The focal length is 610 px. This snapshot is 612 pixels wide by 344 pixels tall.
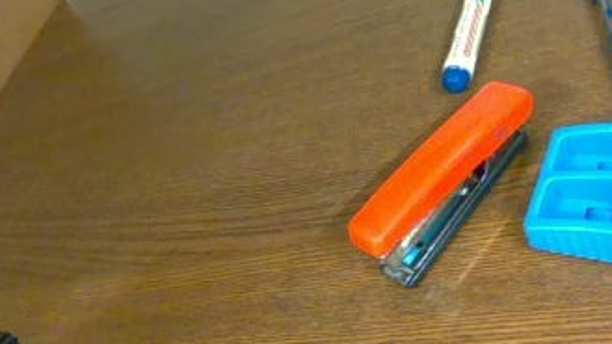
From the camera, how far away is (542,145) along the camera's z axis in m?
0.274

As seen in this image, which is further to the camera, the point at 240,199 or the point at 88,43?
the point at 88,43

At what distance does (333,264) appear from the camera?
29.0 centimetres

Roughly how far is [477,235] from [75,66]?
0.451 metres

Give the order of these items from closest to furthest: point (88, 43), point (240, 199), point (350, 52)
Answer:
point (240, 199) → point (350, 52) → point (88, 43)

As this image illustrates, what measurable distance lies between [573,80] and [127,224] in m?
0.273

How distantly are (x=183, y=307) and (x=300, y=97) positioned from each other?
0.147 meters

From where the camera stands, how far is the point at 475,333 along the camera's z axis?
0.236 m

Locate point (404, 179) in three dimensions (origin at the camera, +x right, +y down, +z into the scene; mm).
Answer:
(41, 3, 247)

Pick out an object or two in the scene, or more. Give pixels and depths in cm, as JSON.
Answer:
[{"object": "stapler", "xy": [443, 181], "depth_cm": 24.5}, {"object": "marker", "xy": [473, 4], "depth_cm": 33.5}]

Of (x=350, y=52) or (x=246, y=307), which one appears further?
(x=350, y=52)

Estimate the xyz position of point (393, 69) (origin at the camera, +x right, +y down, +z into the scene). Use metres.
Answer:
(0.053, -0.061, 0.358)

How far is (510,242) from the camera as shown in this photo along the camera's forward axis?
0.253 m

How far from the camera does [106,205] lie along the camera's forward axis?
1.346ft

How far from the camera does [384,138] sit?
326 mm

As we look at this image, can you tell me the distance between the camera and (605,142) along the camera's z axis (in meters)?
0.236

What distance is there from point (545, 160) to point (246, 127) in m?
0.201

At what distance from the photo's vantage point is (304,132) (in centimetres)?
36.1
